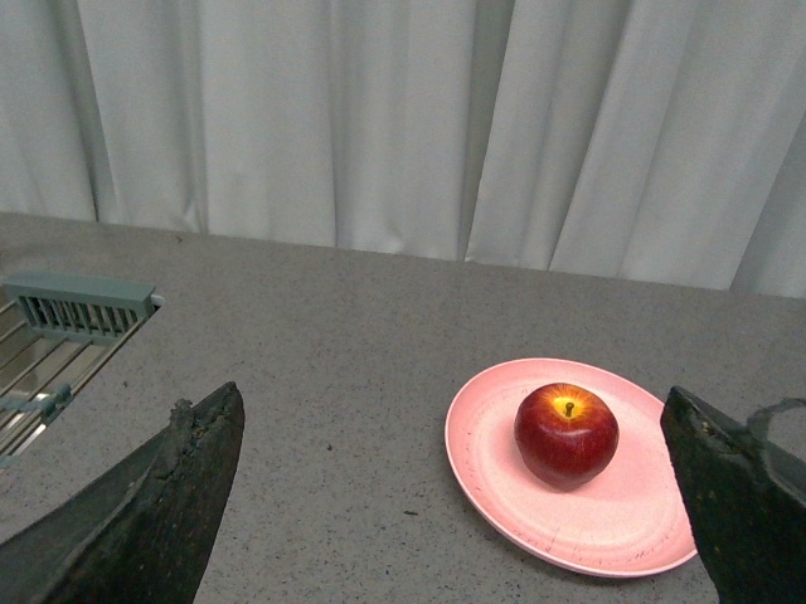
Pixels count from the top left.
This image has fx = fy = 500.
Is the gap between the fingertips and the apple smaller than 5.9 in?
no
